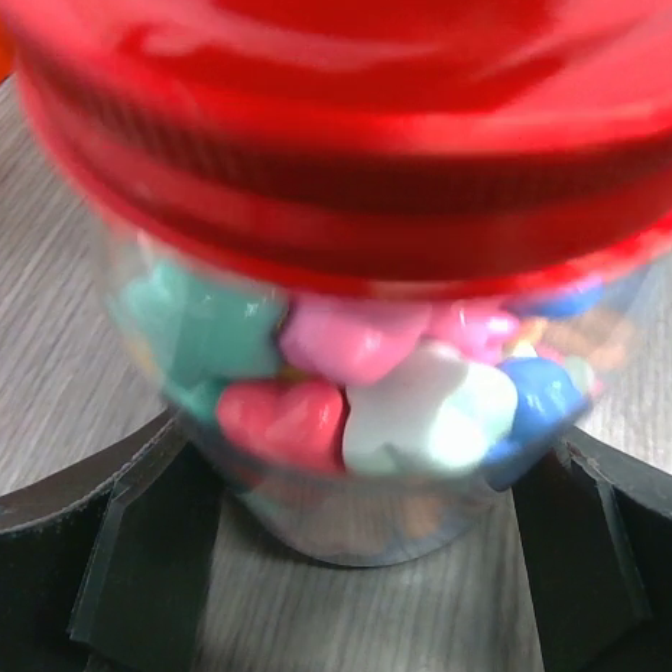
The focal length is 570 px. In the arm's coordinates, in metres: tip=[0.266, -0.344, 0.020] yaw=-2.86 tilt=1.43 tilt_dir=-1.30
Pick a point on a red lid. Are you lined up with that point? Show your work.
Red lid: pixel (455, 139)
Spot straight below the gripper: (367, 419)
Error right in the picture: about 0.004 m
Error up in the picture: about -0.025 m (measured parallel to the ground, though from here the point appears above the landing spot)
Picture right, in the arm's axes = (cos(yaw), sin(yaw)) = (cos(-2.86), sin(-2.86)) = (-0.961, -0.278)
Picture up, in the arm's axes = (-sin(yaw), cos(yaw)) = (0.278, -0.961)
Move = error right * picture right + error up * picture up = 0.004 * (-0.961, -0.278) + (-0.025) * (0.278, -0.961) = (-0.011, 0.023) m
Target = tip + move = (0.266, -0.344) + (-0.011, 0.023) = (0.255, -0.321) m
Distance to move = sqrt((-0.011)^2 + 0.023^2) = 0.025 m
Lined up (within 0.02 m)? 0.025 >= 0.02, so no
